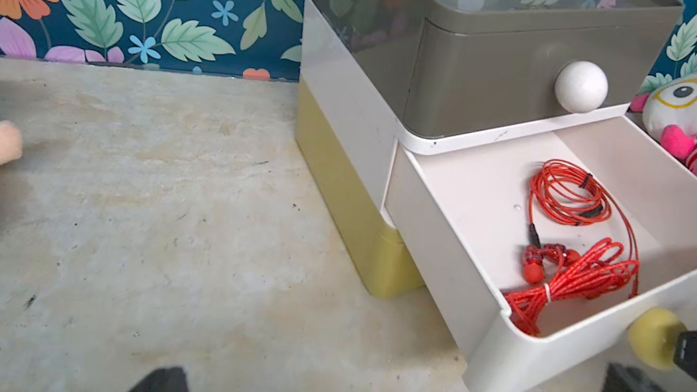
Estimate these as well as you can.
[request] Distance between end-effector fingertips and the drawer located at column 545, row 359?
A. 8.3 cm
B. 13.4 cm
C. 5.1 cm
D. 21.7 cm
[reply] B. 13.4 cm
[request] Side offset from my fingertips to the yellow knob located at column 654, row 339?
A. 12.7 cm left
B. 12.7 cm right
[reply] B. 12.7 cm right
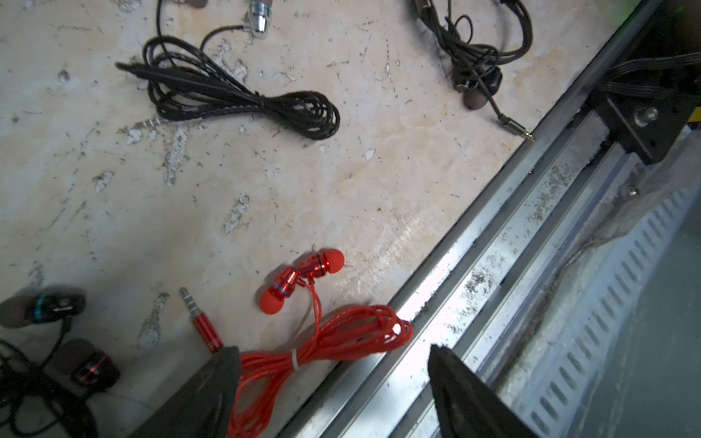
[request] Distance between end-effector fingertips and the black earphone coil located at column 235, row 98?
A. 11.9 cm
B. 43.2 cm
C. 22.7 cm
D. 82.2 cm
[reply] A. 11.9 cm
[request] Side offset from my fingertips to the wired earphones located at column 355, row 332?
[reply] 0.8 cm right.
